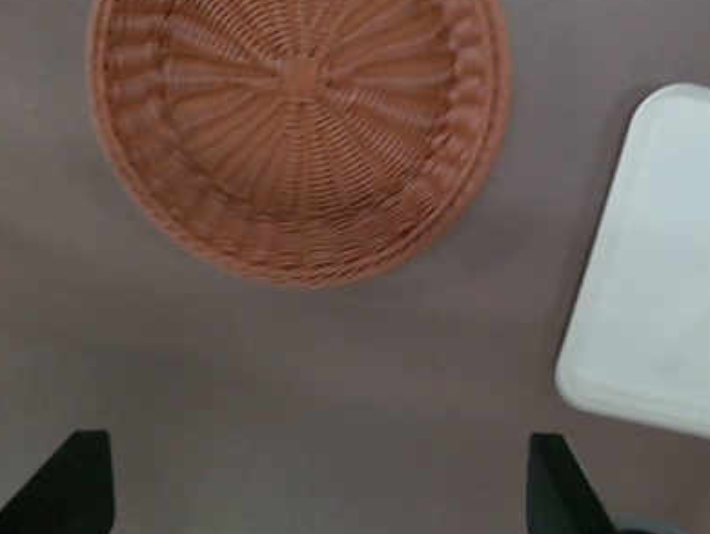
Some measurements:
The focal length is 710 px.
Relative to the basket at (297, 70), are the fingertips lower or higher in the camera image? Lower
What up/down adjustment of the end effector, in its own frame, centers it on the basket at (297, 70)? 9.8 centimetres up
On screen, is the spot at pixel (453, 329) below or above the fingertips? Above
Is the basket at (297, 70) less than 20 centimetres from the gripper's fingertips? No
